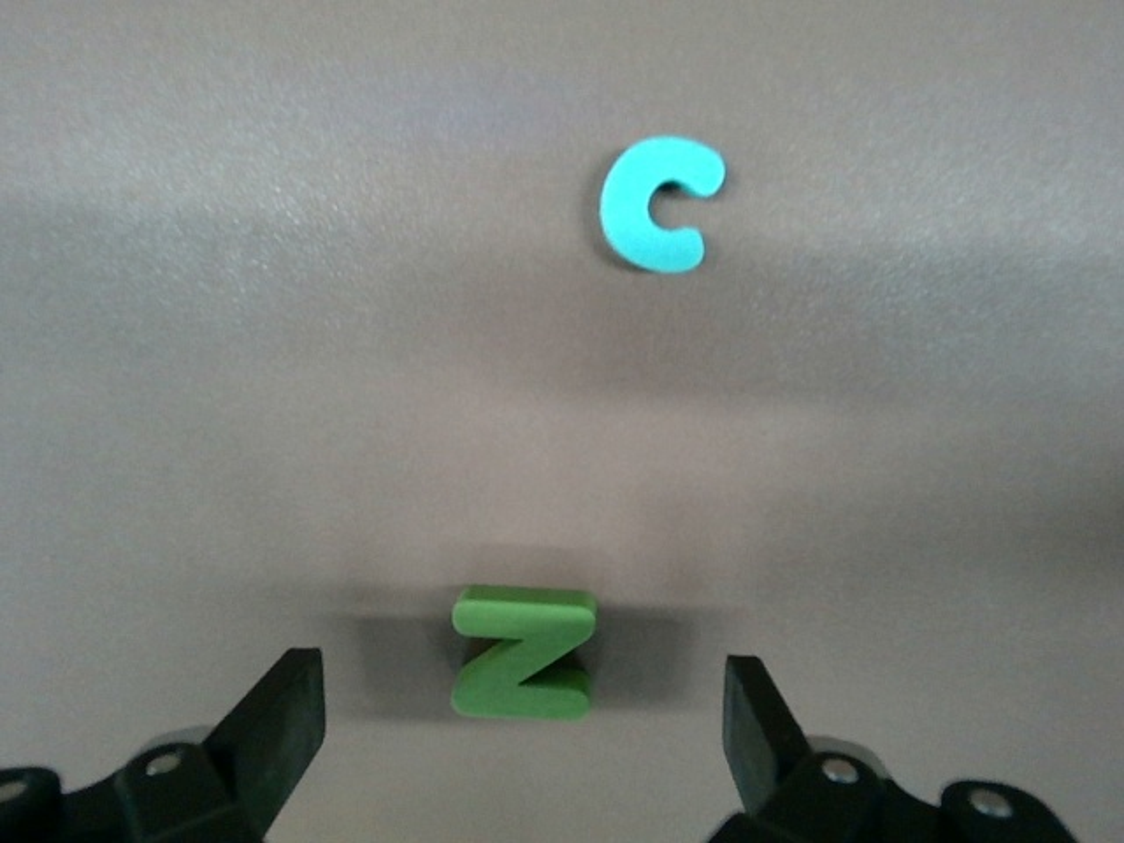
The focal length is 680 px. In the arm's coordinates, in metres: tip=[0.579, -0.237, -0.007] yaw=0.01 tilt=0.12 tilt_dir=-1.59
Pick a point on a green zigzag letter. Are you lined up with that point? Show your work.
Green zigzag letter: at (513, 680)
Where the gripper would land: (524, 686)
Gap right in the picture ≈ -0.001 m
Gap up in the picture ≈ 0.008 m
Picture right, in the arm's axes = (cos(yaw), sin(yaw)) = (cos(0.01), sin(0.01)) = (1.000, 0.010)
Picture up, in the arm's axes = (-sin(yaw), cos(yaw)) = (-0.010, 1.000)
Move = gap right × picture right + gap up × picture up = -0.001 × (1.000, 0.010) + 0.008 × (-0.010, 1.000) = (-0.001, 0.008) m
New position = tip + move = (0.579, -0.237) + (-0.001, 0.008) = (0.578, -0.229) m
Distance to move = √((-0.001)² + 0.008²) = 0.008 m
Lined up (within 0.02 m)? 0.008 < 0.02, so yes
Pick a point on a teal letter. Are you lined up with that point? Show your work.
Teal letter: at (657, 162)
Where the gripper would land: (524, 686)
Gap right in the picture ≈ 0.030 m
Gap up in the picture ≈ 0.117 m
Picture right, in the arm's axes = (cos(yaw), sin(yaw)) = (cos(0.01), sin(0.01)) = (1.000, 0.010)
Picture up, in the arm's axes = (-sin(yaw), cos(yaw)) = (-0.010, 1.000)
Move = gap right × picture right + gap up × picture up = 0.030 × (1.000, 0.010) + 0.117 × (-0.010, 1.000) = (0.029, 0.117) m
New position = tip + move = (0.579, -0.237) + (0.029, 0.117) = (0.608, -0.120) m
Distance to move = √(0.029² + 0.117²) = 0.121 m
Lined up (within 0.02 m)? 0.121 ≥ 0.02, so no
